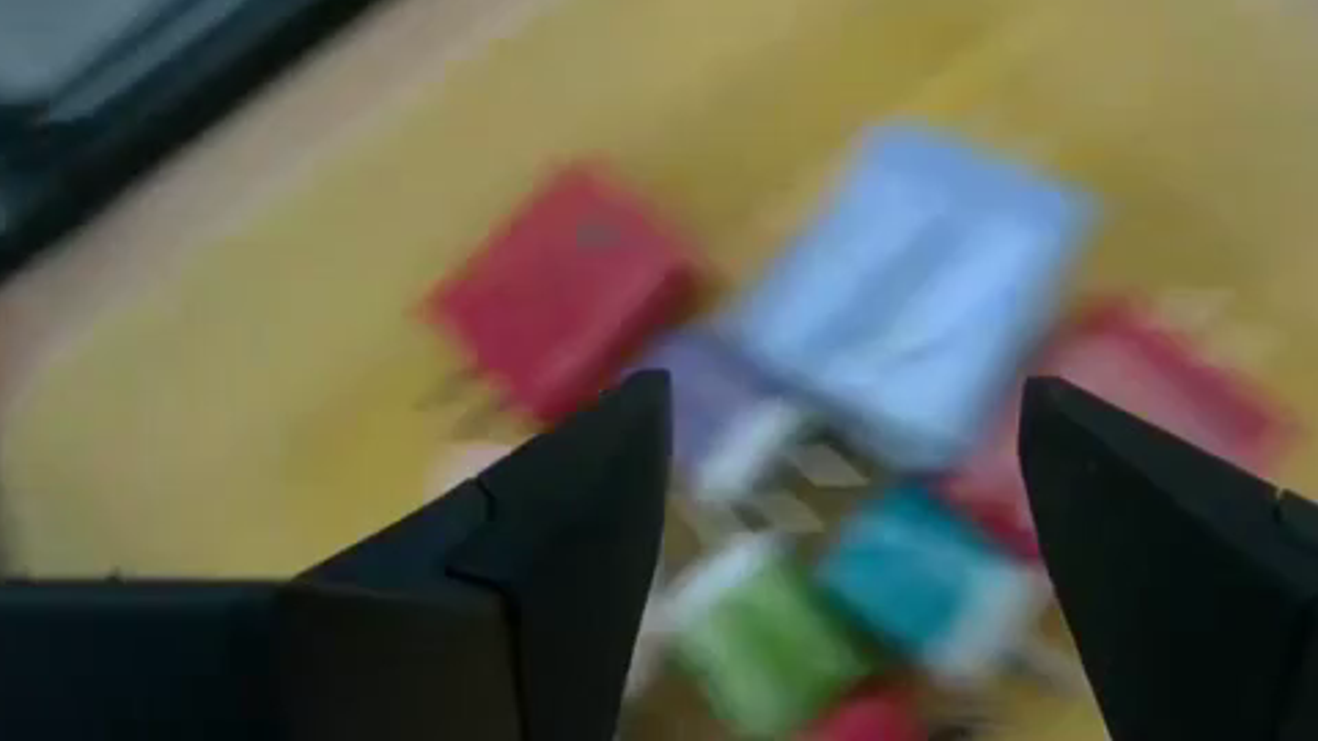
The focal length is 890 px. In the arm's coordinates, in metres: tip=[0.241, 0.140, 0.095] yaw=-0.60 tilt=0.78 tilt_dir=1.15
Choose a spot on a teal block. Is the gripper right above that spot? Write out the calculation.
Teal block: at (915, 566)
Going straight down, the gripper lands at: (877, 500)
Error right in the picture ≈ 0.006 m
Error up in the picture ≈ -0.013 m
Picture right, in the arm's axes = (cos(yaw), sin(yaw)) = (cos(-0.60), sin(-0.60)) = (0.825, -0.565)
Picture up, in the arm's axes = (-sin(yaw), cos(yaw)) = (0.565, 0.825)
Move = error right × picture right + error up × picture up = 0.006 × (0.825, -0.565) + (-0.013) × (0.565, 0.825) = (-0.002, -0.014) m
Goal = tip + move = (0.241, 0.140) + (-0.002, -0.014) = (0.239, 0.126) m
Length of the move = √((-0.002)² + (-0.014)²) = 0.014 m
Lined up (within 0.02 m)? 0.014 < 0.02, so yes
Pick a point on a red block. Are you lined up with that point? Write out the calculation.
Red block: at (564, 289)
Going straight down, the gripper lands at: (877, 500)
Error right in the picture ≈ -0.072 m
Error up in the picture ≈ 0.050 m
Picture right, in the arm's axes = (cos(yaw), sin(yaw)) = (cos(-0.60), sin(-0.60)) = (0.825, -0.565)
Picture up, in the arm's axes = (-sin(yaw), cos(yaw)) = (0.565, 0.825)
Move = error right × picture right + error up × picture up = -0.072 × (0.825, -0.565) + 0.050 × (0.565, 0.825) = (-0.031, 0.082) m
Goal = tip + move = (0.241, 0.140) + (-0.031, 0.082) = (0.210, 0.222) m
Length of the move = √((-0.031)² + 0.082²) = 0.088 m
Lined up (within 0.02 m)? 0.088 ≥ 0.02, so no
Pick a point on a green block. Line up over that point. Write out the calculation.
Green block: at (767, 646)
Going straight down, the gripper lands at: (877, 500)
Error right in the picture ≈ -0.023 m
Error up in the picture ≈ -0.027 m
Picture right, in the arm's axes = (cos(yaw), sin(yaw)) = (cos(-0.60), sin(-0.60)) = (0.825, -0.565)
Picture up, in the arm's axes = (-sin(yaw), cos(yaw)) = (0.565, 0.825)
Move = error right × picture right + error up × picture up = -0.023 × (0.825, -0.565) + (-0.027) × (0.565, 0.825) = (-0.034, -0.009) m
Goal = tip + move = (0.241, 0.140) + (-0.034, -0.009) = (0.207, 0.131) m
Length of the move = √((-0.034)² + (-0.009)²) = 0.035 m
Already lined up (within 0.02 m)? 0.035 ≥ 0.02, so no
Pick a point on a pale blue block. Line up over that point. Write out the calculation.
Pale blue block: at (915, 289)
Going straight down, the gripper lands at: (877, 500)
Error right in the picture ≈ 0.010 m
Error up in the picture ≈ 0.035 m
Picture right, in the arm's axes = (cos(yaw), sin(yaw)) = (cos(-0.60), sin(-0.60)) = (0.825, -0.565)
Picture up, in the arm's axes = (-sin(yaw), cos(yaw)) = (0.565, 0.825)
Move = error right × picture right + error up × picture up = 0.010 × (0.825, -0.565) + 0.035 × (0.565, 0.825) = (0.028, 0.023) m
Goal = tip + move = (0.241, 0.140) + (0.028, 0.023) = (0.269, 0.163) m
Length of the move = √(0.028² + 0.023²) = 0.036 m
Already lined up (within 0.02 m)? 0.036 ≥ 0.02, so no
